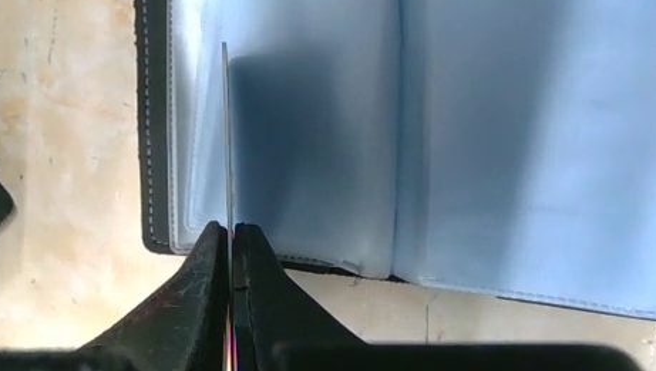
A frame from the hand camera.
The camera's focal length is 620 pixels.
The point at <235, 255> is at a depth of 4.7 in.
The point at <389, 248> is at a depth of 6.2 in.
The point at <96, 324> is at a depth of 8.3 in.
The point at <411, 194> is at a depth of 6.0 in.
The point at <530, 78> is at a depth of 5.4 in.
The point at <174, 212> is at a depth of 6.9 in.
